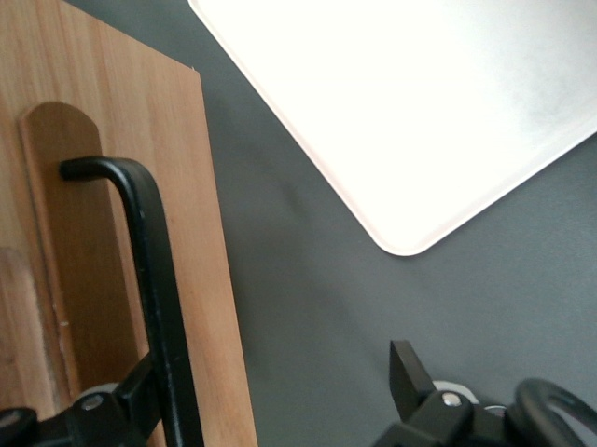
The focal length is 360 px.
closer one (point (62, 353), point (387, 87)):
point (62, 353)
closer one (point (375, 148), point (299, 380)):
point (375, 148)
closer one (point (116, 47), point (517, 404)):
point (517, 404)
